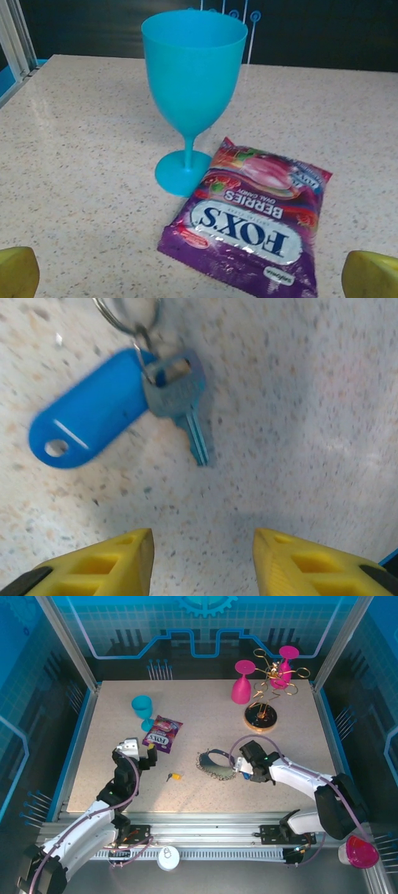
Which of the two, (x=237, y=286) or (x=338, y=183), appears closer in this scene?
(x=237, y=286)

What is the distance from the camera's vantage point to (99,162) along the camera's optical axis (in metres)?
0.36

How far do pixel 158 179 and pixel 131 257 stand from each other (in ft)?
0.32

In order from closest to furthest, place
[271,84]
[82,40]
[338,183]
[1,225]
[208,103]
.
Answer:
[208,103] < [1,225] < [338,183] < [271,84] < [82,40]

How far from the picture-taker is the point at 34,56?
0.59m

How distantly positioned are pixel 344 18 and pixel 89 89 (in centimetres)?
44.1

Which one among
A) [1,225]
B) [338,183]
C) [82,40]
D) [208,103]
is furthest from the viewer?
[82,40]

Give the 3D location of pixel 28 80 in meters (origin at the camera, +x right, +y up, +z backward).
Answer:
(-0.292, 0.117, -0.507)

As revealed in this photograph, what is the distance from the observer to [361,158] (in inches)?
15.30

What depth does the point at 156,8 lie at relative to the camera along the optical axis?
527 millimetres

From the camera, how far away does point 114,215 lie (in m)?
0.30

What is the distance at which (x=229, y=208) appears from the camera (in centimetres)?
27.6

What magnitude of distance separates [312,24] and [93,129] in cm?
40.5

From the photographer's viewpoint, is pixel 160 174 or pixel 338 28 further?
pixel 338 28

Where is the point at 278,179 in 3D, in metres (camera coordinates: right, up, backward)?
(0.079, -0.031, -0.310)

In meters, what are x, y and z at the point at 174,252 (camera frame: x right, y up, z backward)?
(-0.022, -0.092, -0.268)

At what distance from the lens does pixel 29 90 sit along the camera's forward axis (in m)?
0.48

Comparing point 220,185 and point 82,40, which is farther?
point 82,40

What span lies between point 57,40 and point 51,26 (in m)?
0.03

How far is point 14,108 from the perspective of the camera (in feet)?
1.45

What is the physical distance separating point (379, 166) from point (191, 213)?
0.819 feet

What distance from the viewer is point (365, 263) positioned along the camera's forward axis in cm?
8.4

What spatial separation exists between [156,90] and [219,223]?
126mm
